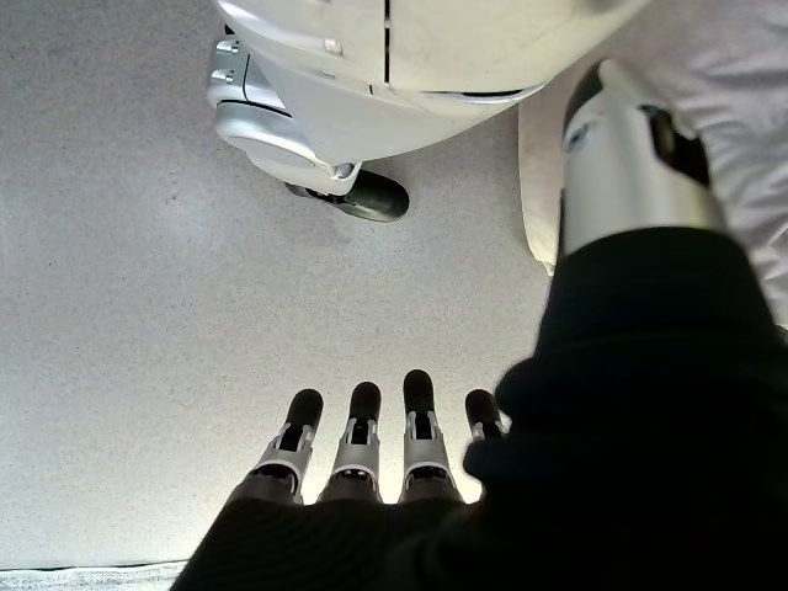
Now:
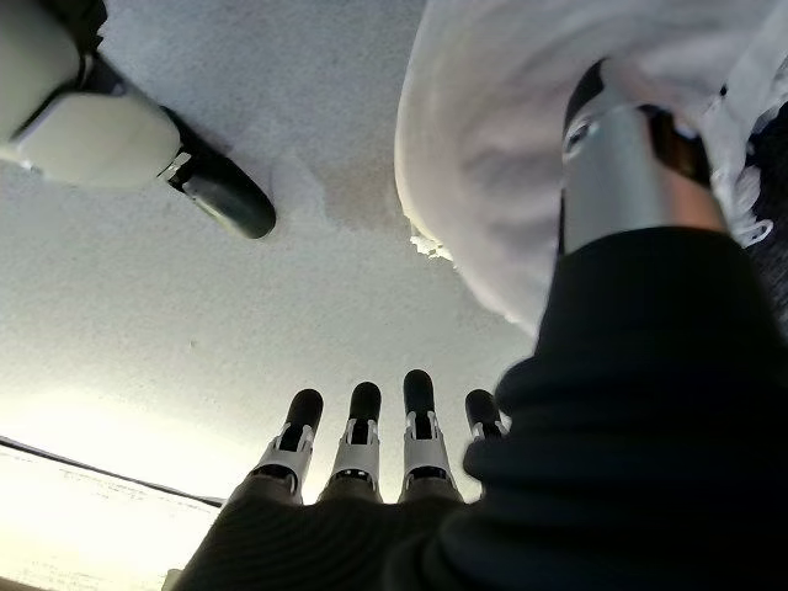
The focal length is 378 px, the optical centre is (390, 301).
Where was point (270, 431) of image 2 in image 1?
hidden
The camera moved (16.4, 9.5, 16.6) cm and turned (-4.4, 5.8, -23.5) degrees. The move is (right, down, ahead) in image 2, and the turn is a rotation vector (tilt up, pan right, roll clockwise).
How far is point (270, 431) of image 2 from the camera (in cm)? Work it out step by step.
Match in image 1: hidden, so can't triangulate
Depth ≈ 55.7 cm
